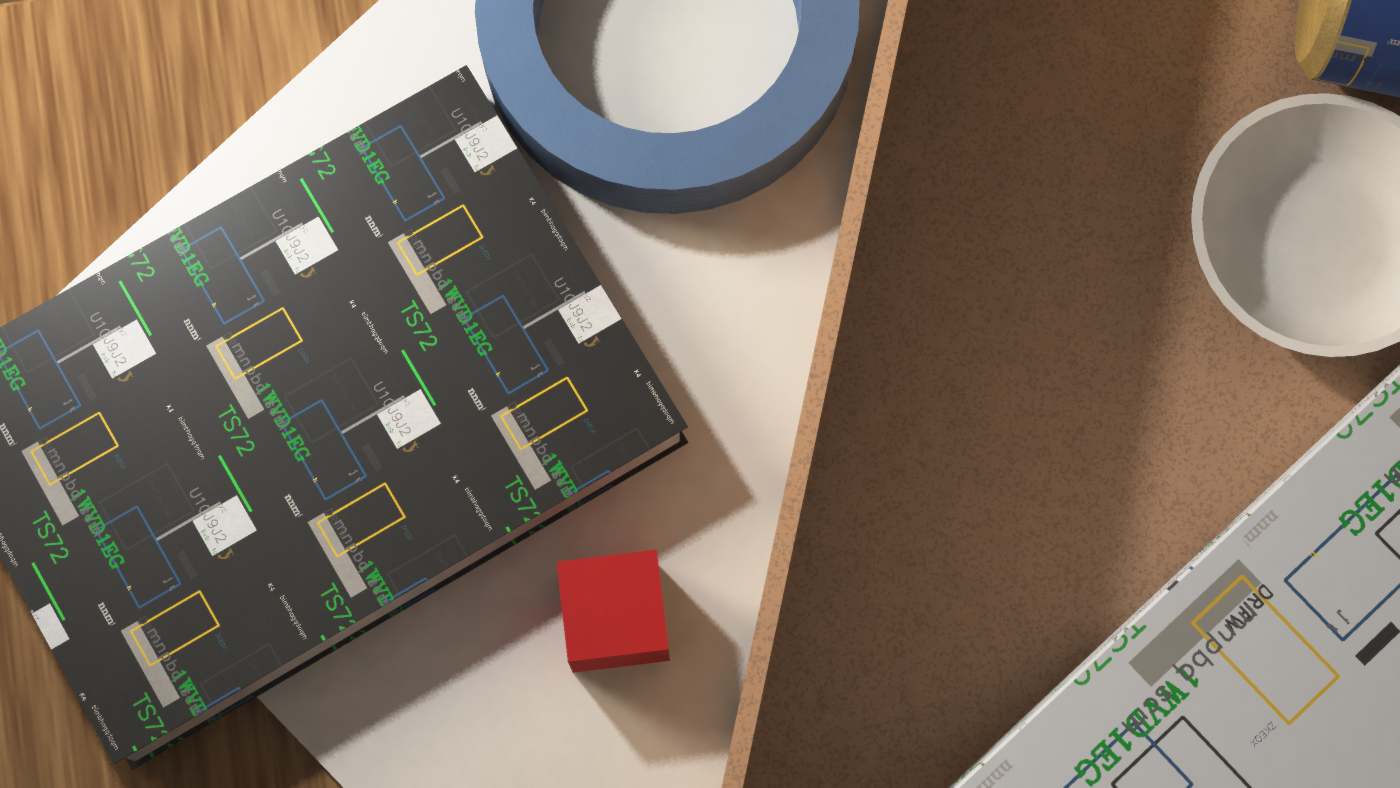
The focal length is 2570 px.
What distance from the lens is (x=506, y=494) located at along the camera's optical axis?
698 mm

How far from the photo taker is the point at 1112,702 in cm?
63.6

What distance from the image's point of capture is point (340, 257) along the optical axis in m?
0.712

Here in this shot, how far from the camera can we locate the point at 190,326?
2.322 ft

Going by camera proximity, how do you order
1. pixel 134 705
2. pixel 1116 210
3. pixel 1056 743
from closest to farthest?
pixel 1056 743 → pixel 134 705 → pixel 1116 210

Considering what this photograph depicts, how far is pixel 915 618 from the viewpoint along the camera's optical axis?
71.0 centimetres

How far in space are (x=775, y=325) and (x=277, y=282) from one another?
140mm

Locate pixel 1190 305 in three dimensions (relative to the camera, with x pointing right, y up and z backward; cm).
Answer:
(13.9, 2.5, -72.9)

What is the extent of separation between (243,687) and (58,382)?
99 millimetres

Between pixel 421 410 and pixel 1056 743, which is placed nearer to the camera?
pixel 1056 743

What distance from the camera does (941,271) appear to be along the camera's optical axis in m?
0.731

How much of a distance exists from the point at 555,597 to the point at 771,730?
2.77 inches

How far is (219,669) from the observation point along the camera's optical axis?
687 mm

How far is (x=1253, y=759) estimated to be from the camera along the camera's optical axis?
633mm

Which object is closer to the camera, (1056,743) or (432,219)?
(1056,743)

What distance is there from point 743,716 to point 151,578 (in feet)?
0.564

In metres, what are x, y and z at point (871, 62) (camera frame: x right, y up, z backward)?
(0.050, 0.096, -0.748)
